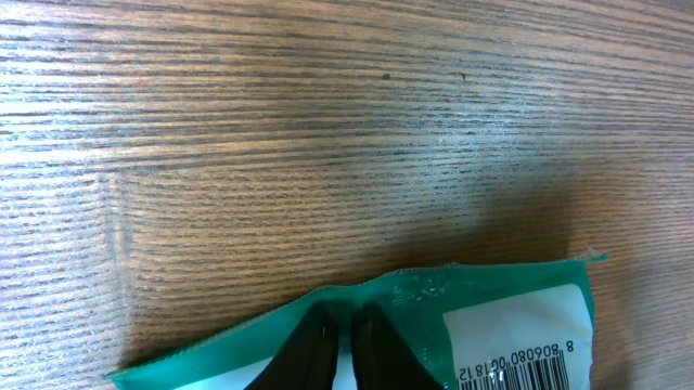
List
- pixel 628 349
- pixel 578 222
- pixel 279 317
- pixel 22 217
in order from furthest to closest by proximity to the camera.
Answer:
pixel 628 349
pixel 578 222
pixel 279 317
pixel 22 217

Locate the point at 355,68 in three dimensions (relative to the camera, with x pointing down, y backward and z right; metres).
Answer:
(-0.030, -0.083, 0.002)

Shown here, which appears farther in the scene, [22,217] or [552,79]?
[552,79]

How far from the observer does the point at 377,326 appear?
76mm

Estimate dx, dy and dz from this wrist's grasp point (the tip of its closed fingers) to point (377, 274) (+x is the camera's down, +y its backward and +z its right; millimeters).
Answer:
(-11, -5, 9)

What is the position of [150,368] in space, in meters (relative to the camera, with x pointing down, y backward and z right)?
(0.039, -0.079, -0.045)

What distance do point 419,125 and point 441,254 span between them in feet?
0.130

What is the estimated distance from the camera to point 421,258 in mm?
104

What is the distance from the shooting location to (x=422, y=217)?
0.100 m

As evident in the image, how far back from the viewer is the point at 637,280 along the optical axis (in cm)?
14.6

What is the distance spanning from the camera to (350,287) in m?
0.091

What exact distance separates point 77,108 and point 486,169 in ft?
0.329

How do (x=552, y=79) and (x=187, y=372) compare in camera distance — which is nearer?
(x=187, y=372)

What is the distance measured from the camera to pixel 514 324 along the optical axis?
94mm

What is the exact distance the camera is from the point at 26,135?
0.065 meters

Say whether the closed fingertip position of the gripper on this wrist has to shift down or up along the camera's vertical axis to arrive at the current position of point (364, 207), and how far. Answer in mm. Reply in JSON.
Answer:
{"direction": "up", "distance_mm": 31}

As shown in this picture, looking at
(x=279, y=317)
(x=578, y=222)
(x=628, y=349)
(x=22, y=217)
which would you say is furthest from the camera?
(x=628, y=349)

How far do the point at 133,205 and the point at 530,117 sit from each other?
108mm

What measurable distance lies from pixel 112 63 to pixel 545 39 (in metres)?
0.109

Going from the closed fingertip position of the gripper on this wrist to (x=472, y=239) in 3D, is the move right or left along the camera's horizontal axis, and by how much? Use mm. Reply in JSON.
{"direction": "right", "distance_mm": 39}

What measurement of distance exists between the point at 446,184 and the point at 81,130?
3.41 inches

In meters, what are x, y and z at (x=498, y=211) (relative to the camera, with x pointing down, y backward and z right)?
(0.005, -0.110, 0.047)

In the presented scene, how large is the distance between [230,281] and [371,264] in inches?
1.47

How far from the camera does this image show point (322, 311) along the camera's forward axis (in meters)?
0.085

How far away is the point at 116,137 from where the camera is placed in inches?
2.75

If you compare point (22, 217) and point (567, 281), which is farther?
point (567, 281)

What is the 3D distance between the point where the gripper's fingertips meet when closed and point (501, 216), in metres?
0.058
